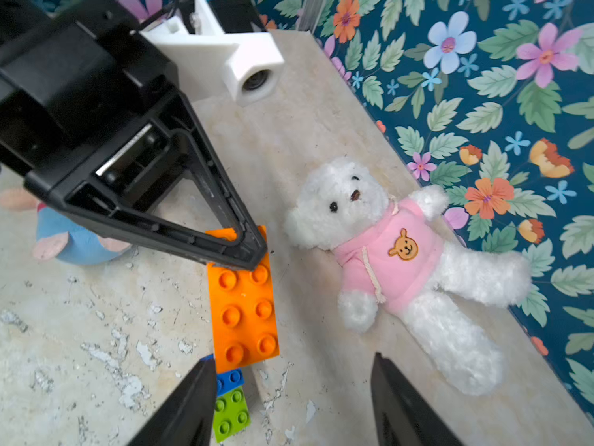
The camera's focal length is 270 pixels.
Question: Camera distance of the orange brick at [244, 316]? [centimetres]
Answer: 12.7

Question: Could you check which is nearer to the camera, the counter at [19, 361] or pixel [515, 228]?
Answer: counter at [19, 361]

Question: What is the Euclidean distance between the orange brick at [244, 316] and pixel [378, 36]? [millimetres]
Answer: 655

